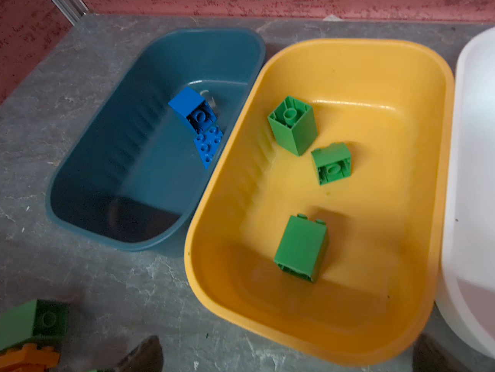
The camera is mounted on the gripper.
If a gripper can open just wide enough to grasp the yellow container @ (376,86), can it open wide enough to grasp the green lego @ (304,243)? Yes.
When carrying the green lego @ (304,243) past obstacles, does the arm need more clearance than with the yellow container @ (376,86)? No.
Splitting the image down the middle, would the left piece hold more or less of the yellow container @ (376,86) than the right piece? Less.
